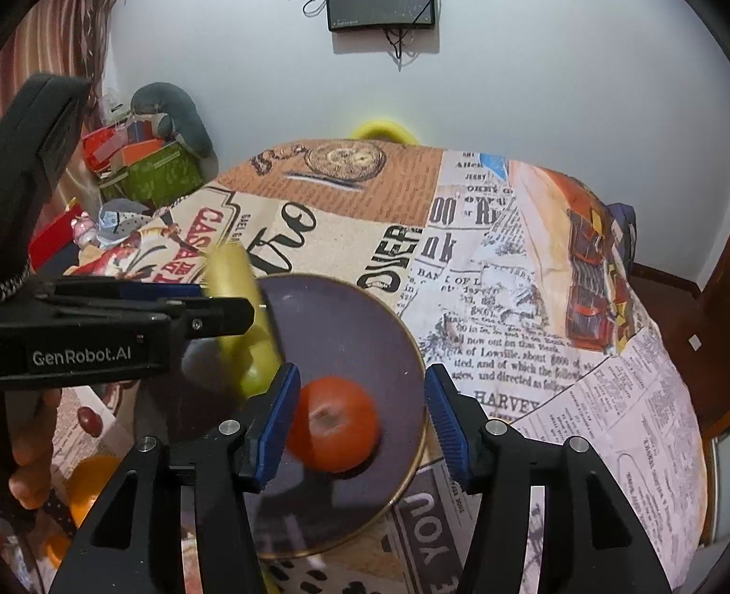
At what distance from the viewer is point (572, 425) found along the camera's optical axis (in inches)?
5.73

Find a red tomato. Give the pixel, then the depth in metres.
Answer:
(333, 432), 0.118 metres

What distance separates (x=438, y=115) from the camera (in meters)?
0.972

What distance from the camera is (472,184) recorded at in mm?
376

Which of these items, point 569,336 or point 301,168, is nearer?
point 569,336

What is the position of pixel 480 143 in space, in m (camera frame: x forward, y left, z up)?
(1.004, -0.468, 0.621)

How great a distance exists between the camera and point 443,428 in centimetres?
8.4

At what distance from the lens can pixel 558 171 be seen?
0.963m

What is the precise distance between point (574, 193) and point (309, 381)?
1.466ft

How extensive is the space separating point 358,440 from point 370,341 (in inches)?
2.95

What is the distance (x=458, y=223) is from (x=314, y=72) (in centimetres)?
108.0

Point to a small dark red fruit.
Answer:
(89, 420)

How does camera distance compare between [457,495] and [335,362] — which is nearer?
[457,495]

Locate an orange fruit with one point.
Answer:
[87,484]

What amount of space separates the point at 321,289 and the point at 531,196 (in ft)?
1.000

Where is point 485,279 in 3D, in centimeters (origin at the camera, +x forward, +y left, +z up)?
(25.9, -11.3, 1.6)

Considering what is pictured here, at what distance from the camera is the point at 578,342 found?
19.3 centimetres

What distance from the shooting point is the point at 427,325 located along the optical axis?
22.7cm

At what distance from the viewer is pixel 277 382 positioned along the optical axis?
10.0cm

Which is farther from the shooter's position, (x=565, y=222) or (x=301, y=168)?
(x=301, y=168)

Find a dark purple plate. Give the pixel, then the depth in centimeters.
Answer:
[360, 328], 19.3 centimeters
